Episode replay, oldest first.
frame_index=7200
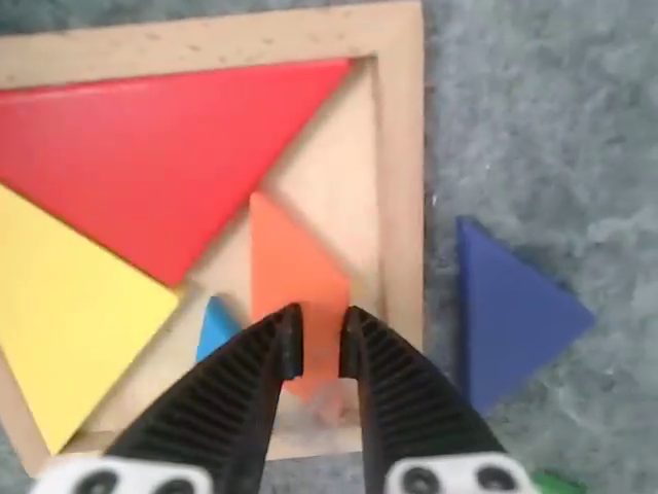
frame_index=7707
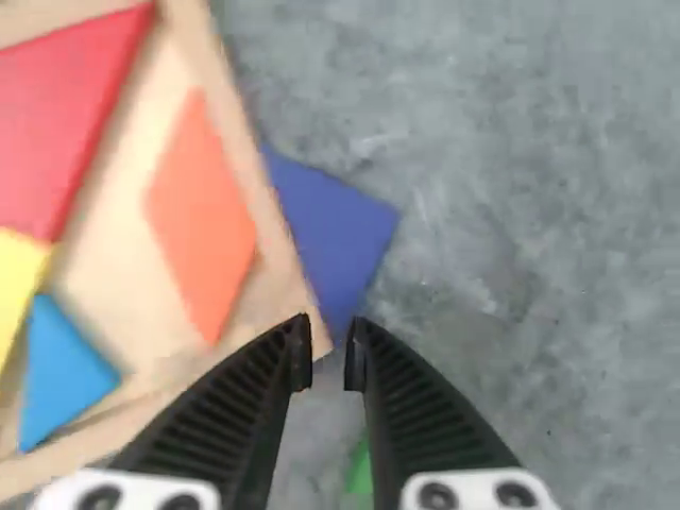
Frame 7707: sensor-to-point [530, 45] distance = 164 mm
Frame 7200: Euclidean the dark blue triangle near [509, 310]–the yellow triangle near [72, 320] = 125 mm
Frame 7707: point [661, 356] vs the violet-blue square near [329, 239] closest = the violet-blue square near [329, 239]
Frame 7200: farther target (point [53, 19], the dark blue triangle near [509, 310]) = the dark blue triangle near [509, 310]
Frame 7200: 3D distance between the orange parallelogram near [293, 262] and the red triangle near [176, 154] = 42 mm
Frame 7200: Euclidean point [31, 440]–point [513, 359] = 157 mm
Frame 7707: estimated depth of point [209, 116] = 146 mm
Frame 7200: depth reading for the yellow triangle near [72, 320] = 134 mm
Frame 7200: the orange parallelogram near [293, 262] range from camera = 129 mm
